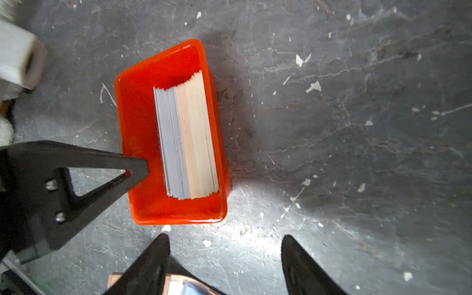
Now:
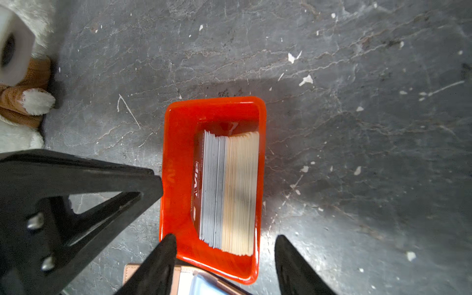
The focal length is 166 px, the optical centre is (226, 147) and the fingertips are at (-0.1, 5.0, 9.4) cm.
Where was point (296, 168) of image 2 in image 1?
[297, 180]
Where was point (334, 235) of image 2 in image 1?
[332, 251]
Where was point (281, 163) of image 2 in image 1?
[282, 174]
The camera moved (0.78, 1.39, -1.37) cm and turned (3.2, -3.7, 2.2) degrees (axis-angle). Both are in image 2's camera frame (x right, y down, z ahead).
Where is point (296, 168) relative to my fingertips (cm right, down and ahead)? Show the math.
In image 1: (297, 180)
Lens distortion: small
Corrected for the turn = (297, 180) rotated by (-3.2, 3.7, -2.2) degrees = (313, 188)
Shift in y = 188 - 168 = 20 px
Pixels from centre = 188 - 147 = 41 px
Depth = (focal length · move down - pixels from centre · move ahead) / shift = (166 · 1.39 - 41 · (-1.37)) / 20 = (230.74 - (-56.17)) / 20 = 286.91 / 20 = 14.3 cm
Right of the camera = (x - centre x) · depth / focal length = (296 - 226) · 14.3 / 166 = 6.0 cm
Down from the camera = (y - centre y) · depth / focal length = (168 - 147) · 14.3 / 166 = 1.8 cm
From the fingertips = (right, down, depth) - fingertips = (6.0, 1.8, 14.3) - (-0.1, 5.0, 9.4) = (6.1, -3.2, 4.9) cm
Between the fingers? no
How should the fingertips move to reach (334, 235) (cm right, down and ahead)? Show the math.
In image 1: (332, 251)
Lens distortion: small
Corrected for the turn = (332, 251) rotated by (-3.2, 3.7, -2.2) degrees = (357, 265)
Shift in y = 265 - 235 = 30 px
Pixels from centre = 265 - 147 = 118 px
Depth = (focal length · move down - pixels from centre · move ahead) / shift = (166 · 1.39 - 118 · (-1.37)) / 30 = (230.74 - (-161.66)) / 30 = 392.4 / 30 = 13.1 cm
Right of the camera ≈ 8.6 cm
Down from the camera ≈ 6.5 cm
From the fingertips = (right, down, depth) - fingertips = (8.6, 6.5, 13.1) - (-0.1, 5.0, 9.4) = (8.7, 1.5, 3.7) cm
Between the fingers? no
